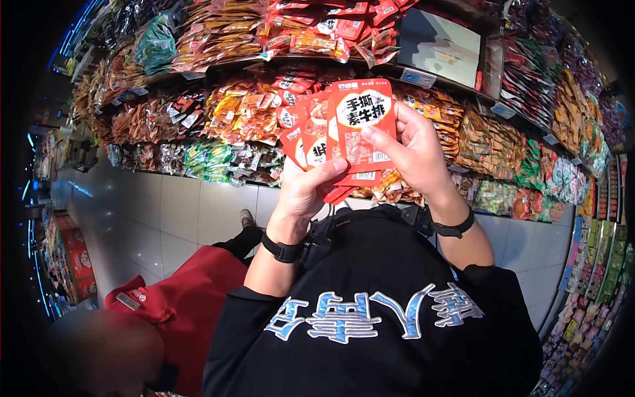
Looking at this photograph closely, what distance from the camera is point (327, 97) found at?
0.710 feet

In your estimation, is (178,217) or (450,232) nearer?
(450,232)

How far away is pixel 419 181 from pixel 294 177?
14.5cm

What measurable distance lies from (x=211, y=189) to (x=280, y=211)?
1.569m

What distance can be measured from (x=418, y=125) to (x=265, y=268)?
30.4 centimetres

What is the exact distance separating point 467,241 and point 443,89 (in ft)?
1.695

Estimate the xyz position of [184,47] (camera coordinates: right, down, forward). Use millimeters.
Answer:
(-391, -401, 323)

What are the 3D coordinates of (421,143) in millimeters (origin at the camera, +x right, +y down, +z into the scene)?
(101, -60, 205)

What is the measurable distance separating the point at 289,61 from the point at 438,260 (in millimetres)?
605

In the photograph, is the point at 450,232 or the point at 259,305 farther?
the point at 259,305

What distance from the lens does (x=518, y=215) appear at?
0.807 meters

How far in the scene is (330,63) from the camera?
1.646ft

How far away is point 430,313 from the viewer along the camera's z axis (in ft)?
0.623

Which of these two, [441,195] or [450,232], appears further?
[450,232]

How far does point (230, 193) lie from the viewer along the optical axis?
1528 millimetres

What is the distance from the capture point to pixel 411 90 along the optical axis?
0.527m

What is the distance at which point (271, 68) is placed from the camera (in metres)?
0.516

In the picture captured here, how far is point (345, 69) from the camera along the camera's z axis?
19.89 inches

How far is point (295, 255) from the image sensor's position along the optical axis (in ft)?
1.021

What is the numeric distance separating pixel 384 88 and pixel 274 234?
9.64 inches

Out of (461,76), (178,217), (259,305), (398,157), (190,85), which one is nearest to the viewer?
(398,157)

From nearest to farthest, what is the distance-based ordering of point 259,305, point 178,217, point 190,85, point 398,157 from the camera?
point 398,157
point 259,305
point 190,85
point 178,217

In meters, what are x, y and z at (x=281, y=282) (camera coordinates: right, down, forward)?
(-0.085, 0.147, 0.324)
